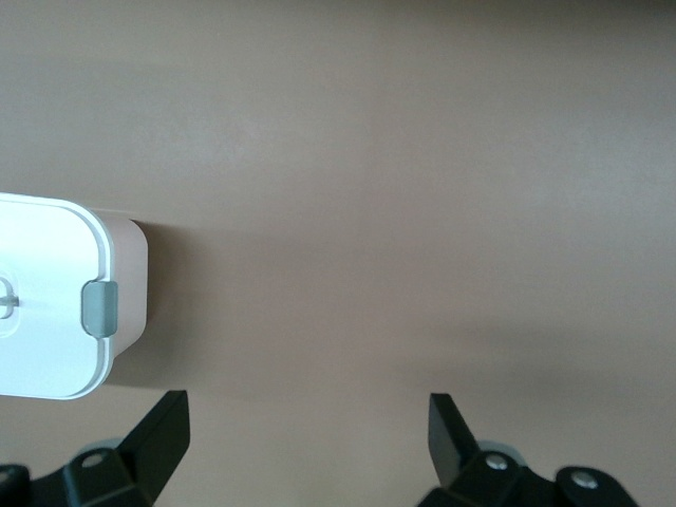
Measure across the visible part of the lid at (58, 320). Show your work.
Actual size ≈ 23.2 cm
Edge pixels: (58, 201), (58, 398)
Apparent size = 398 − 201 = 197 px
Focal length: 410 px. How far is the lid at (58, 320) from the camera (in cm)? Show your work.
Distance = focal length × actual size / apparent size = 410 × 23.2 / 197 = 48.3 cm
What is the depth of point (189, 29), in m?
0.567
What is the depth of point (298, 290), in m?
0.604
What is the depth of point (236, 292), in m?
0.610
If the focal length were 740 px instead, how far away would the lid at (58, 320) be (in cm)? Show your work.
Distance = focal length × actual size / apparent size = 740 × 23.2 / 197 = 87.1 cm
